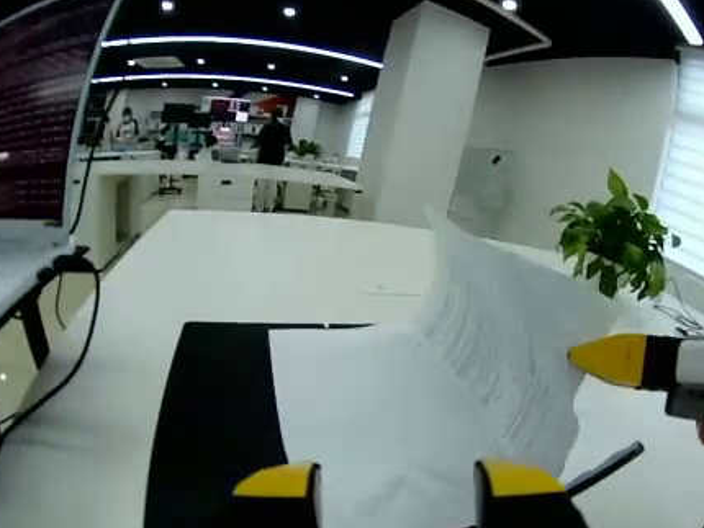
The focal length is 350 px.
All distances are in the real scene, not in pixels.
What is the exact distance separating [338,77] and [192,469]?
7228 millimetres

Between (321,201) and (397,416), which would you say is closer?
(397,416)

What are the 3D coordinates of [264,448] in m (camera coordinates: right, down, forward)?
(-0.073, 0.141, 0.236)

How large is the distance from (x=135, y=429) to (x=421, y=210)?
9.935 feet

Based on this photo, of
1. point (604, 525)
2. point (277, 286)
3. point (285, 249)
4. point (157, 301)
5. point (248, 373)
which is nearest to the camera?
point (604, 525)

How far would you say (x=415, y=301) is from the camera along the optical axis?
1.870 ft

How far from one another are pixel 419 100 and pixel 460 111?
1.411 ft

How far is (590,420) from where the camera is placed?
28.6 centimetres

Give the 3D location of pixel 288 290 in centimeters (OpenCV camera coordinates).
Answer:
(-9.9, 3.9, 53.3)

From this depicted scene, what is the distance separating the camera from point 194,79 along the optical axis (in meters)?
5.728

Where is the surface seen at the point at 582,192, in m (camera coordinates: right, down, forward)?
(1.910, -0.679, 2.411)

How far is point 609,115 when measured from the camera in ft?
6.988

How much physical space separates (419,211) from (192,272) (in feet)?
8.942

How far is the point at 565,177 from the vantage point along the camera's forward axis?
2579 millimetres

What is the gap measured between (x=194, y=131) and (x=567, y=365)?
5.667 m

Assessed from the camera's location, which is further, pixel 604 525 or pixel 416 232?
pixel 416 232

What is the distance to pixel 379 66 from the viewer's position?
15.485 ft

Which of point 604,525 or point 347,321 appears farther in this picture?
point 347,321

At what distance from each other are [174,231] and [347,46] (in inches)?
195.99

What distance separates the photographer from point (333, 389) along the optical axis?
0.316 meters

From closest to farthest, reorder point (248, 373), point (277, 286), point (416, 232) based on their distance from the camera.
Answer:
point (248, 373) < point (277, 286) < point (416, 232)

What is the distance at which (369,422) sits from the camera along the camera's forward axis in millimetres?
277

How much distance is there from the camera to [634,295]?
1011mm
